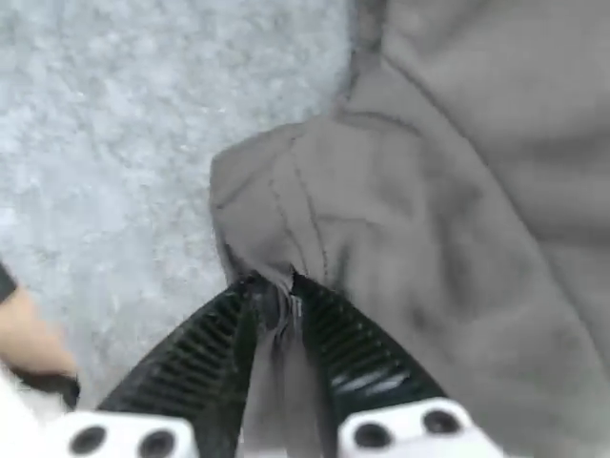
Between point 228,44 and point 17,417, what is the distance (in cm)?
13.9

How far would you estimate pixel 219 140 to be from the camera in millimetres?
104

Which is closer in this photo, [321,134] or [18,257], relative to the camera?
[321,134]

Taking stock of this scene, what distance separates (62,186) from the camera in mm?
112

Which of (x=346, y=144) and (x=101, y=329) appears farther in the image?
(x=101, y=329)

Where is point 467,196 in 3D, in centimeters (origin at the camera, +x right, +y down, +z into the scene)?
(4.1, -0.7, 10.6)

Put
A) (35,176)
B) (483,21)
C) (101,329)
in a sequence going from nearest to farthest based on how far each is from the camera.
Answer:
1. (483,21)
2. (35,176)
3. (101,329)

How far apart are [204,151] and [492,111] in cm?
6.7

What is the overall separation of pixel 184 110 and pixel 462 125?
0.064m

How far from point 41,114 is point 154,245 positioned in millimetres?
42

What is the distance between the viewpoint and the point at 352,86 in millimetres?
96

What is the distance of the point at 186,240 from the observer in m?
0.118

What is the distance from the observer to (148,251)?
12.0cm

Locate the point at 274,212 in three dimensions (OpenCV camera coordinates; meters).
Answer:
(-0.007, -0.003, 0.112)

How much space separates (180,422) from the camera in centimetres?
7.6

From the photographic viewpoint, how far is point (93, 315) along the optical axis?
13.2 centimetres

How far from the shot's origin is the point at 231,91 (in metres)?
0.099

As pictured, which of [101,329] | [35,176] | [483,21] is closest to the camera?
[483,21]

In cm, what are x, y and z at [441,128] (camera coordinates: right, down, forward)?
(3.3, -2.2, 10.0)

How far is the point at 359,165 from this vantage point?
0.346 ft

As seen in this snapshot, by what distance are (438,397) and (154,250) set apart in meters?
0.081
